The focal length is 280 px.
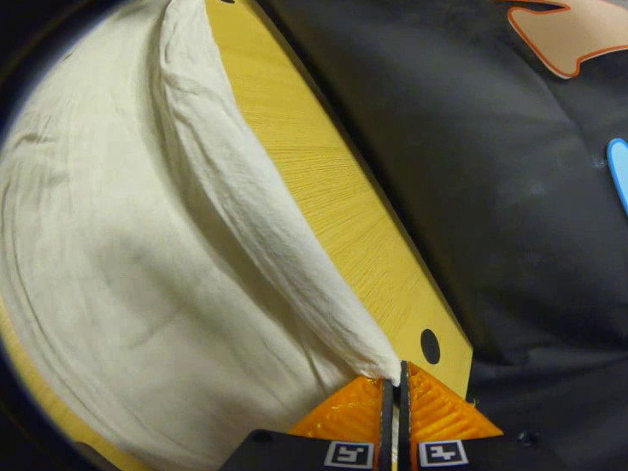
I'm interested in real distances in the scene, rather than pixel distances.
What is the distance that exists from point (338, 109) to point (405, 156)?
0.139 meters

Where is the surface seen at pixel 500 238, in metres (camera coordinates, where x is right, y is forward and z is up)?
(0.250, 0.309, -0.002)

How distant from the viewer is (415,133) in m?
0.325

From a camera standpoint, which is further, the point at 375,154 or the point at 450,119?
the point at 375,154

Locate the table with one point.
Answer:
[332, 184]

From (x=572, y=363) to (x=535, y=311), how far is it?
8.62 inches

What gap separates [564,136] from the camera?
0.715 feet

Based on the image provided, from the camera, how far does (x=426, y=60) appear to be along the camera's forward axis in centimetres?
27.8

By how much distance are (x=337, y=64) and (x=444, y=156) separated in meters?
0.234

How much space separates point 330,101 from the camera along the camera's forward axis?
15.27 inches

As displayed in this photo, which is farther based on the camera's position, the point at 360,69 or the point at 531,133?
the point at 360,69

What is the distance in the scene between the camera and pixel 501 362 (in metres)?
0.375

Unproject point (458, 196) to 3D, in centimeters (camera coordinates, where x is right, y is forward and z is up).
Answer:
(18.8, 32.2, 6.3)

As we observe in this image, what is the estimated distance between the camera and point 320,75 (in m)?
0.374

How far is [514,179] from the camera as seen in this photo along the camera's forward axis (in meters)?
0.272

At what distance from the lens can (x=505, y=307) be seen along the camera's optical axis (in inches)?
13.34

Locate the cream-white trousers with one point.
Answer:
(128, 261)

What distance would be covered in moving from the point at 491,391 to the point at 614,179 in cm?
52.4
